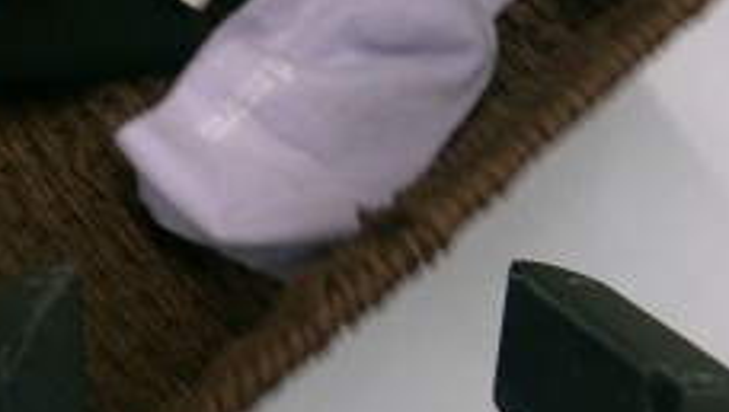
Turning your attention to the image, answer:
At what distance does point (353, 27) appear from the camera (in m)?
0.247

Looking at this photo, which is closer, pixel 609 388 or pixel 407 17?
pixel 609 388

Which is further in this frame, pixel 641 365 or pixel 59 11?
pixel 59 11

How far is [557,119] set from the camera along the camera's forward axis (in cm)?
15.7

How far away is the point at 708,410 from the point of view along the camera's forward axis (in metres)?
0.071

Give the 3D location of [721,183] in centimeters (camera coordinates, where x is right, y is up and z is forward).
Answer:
(12.8, 0.7, 28.3)

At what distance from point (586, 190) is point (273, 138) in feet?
0.393

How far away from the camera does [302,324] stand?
0.399 ft

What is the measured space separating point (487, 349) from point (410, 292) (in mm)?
33

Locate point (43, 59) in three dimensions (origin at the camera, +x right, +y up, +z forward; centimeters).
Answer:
(-10.6, 4.9, 22.1)

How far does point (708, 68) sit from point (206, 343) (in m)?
0.215

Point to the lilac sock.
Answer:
[330,91]

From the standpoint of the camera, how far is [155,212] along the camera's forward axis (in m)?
0.216

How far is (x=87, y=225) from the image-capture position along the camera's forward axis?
231 millimetres

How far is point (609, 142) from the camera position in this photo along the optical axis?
27.9 cm

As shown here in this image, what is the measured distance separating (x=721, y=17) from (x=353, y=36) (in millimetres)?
148

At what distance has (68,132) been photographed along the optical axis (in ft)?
0.786

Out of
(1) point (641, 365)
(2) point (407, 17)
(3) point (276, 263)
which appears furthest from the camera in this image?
(2) point (407, 17)
